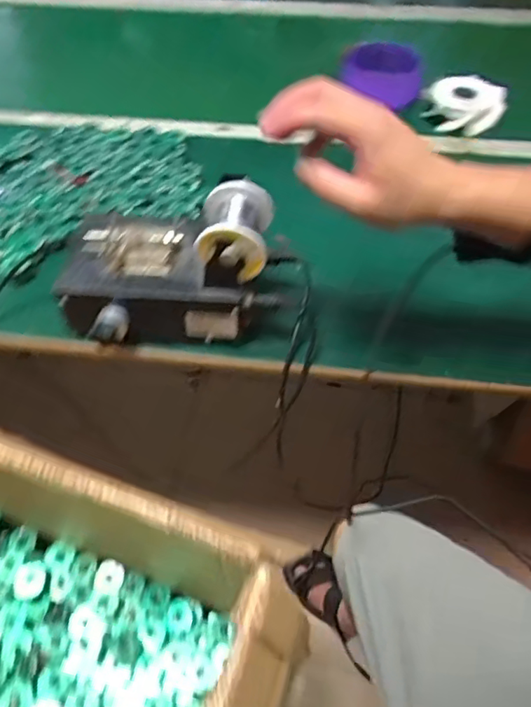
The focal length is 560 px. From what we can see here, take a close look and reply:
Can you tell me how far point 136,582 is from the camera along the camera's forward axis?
647 mm

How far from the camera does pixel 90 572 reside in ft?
2.136

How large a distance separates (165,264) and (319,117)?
0.735 feet

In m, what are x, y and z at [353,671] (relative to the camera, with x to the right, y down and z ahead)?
(0.177, 0.639, 1.123)

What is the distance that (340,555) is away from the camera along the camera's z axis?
0.649 metres

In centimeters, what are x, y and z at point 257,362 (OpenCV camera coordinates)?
(-0.8, 0.9, 58.3)

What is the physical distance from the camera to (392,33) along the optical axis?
4.287 ft

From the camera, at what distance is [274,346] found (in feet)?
1.949

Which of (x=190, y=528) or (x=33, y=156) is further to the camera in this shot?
(x=33, y=156)

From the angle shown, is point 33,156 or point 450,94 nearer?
point 33,156

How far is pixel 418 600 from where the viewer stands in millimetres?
621

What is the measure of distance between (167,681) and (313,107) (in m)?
0.569

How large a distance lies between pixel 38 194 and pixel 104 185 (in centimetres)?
8.5

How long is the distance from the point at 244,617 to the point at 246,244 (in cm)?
29.8

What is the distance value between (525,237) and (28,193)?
0.595 meters

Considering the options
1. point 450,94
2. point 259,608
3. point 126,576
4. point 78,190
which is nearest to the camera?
point 259,608

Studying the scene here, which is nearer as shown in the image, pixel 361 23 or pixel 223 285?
pixel 223 285

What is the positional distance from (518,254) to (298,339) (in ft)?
0.741

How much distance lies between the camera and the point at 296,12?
121.6 cm

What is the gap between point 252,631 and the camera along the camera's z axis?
0.380 metres

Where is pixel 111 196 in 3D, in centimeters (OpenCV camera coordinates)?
(-19.5, -19.8, 70.6)

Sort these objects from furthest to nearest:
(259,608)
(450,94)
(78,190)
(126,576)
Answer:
(450,94) > (78,190) > (126,576) > (259,608)

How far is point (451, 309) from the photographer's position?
0.632m
